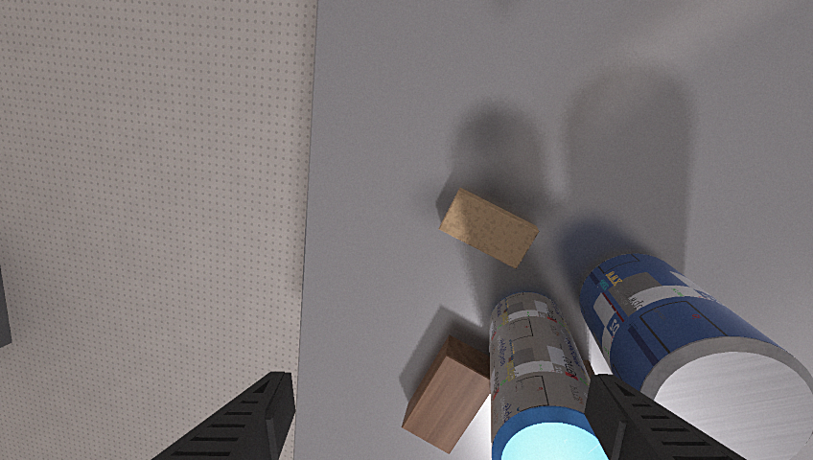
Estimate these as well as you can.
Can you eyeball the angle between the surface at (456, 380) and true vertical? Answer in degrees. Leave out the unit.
90
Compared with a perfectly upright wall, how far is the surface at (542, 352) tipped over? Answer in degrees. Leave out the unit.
0
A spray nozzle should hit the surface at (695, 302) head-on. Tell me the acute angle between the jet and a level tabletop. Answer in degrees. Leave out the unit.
0
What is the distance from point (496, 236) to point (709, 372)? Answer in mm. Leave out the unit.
135
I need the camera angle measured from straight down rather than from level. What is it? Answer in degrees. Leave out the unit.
18
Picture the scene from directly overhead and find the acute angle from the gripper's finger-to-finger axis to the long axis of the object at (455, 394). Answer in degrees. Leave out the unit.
64
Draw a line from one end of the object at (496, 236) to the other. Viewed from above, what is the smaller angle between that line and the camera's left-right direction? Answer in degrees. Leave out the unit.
26
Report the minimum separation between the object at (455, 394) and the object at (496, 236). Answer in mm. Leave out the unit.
75
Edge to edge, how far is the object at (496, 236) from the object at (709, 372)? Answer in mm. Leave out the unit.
46
